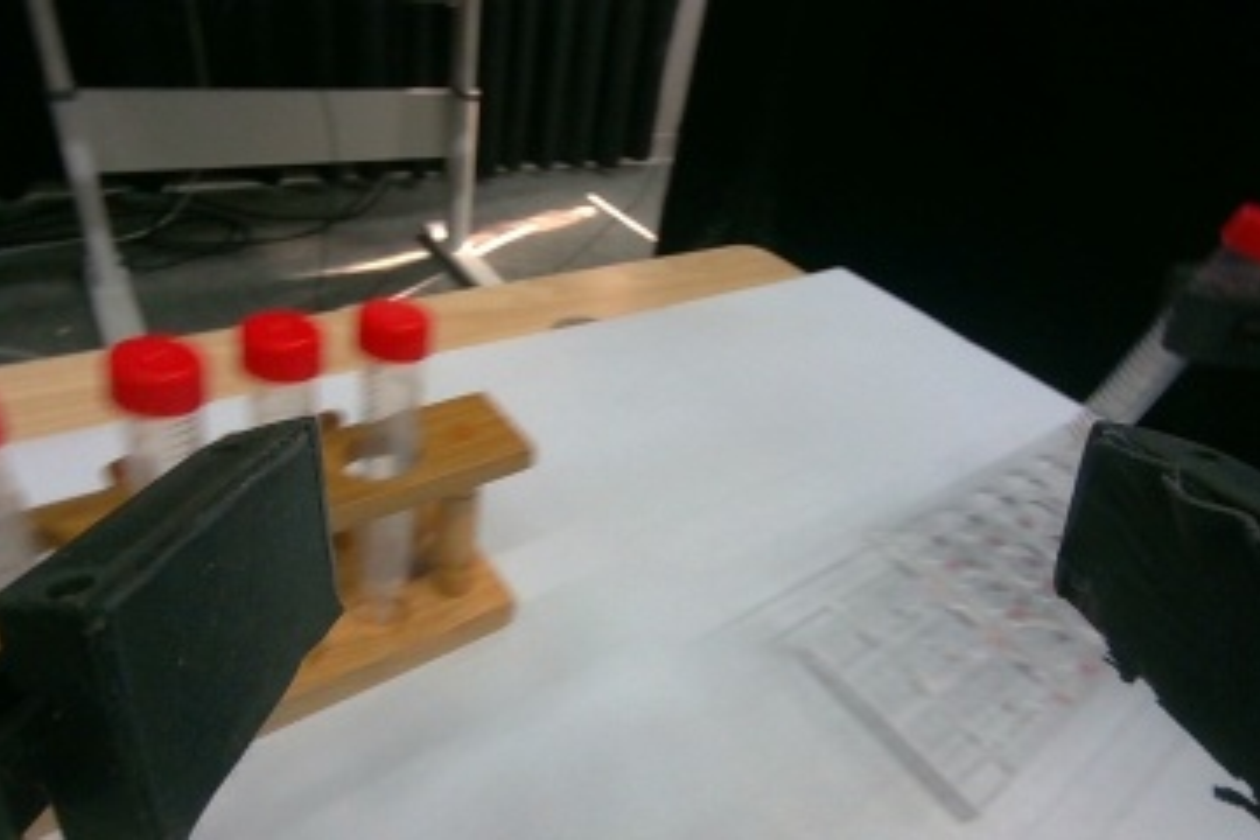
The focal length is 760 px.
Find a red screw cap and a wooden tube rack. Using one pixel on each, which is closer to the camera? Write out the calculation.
Red screw cap: at (393, 320), depth ≈ 20.2 cm
Wooden tube rack: at (456, 607), depth ≈ 27.4 cm
Compare the depths: 20.2 < 27.4
Closer to the camera: red screw cap
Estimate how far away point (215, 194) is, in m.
1.90
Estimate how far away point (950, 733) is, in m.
0.28
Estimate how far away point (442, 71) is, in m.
2.03
